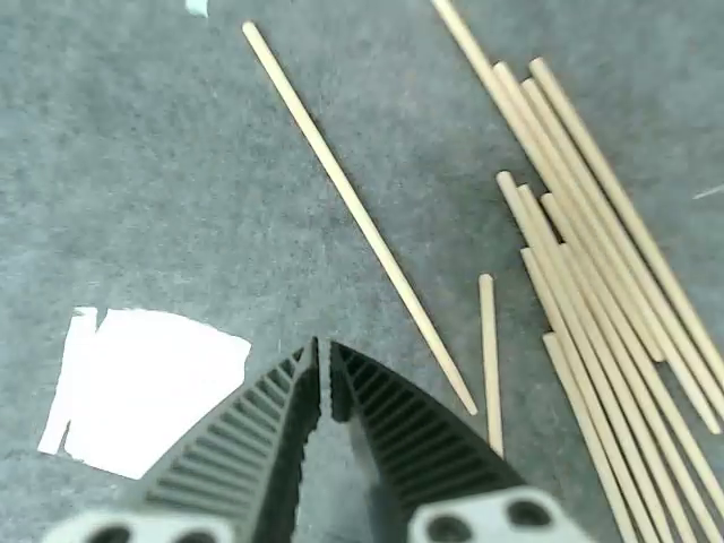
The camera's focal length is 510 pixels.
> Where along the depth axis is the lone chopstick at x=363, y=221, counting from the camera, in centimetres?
About 22.2 centimetres from the camera.
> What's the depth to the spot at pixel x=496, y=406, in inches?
Roughly 9.0 inches.
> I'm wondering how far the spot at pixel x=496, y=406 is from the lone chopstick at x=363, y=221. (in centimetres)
Somewhere around 10.1 centimetres.
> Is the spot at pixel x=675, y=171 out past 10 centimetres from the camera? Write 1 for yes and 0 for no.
1
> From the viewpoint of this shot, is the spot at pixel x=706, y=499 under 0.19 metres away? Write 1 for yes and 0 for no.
0
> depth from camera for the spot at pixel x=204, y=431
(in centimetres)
9.5 centimetres or so.
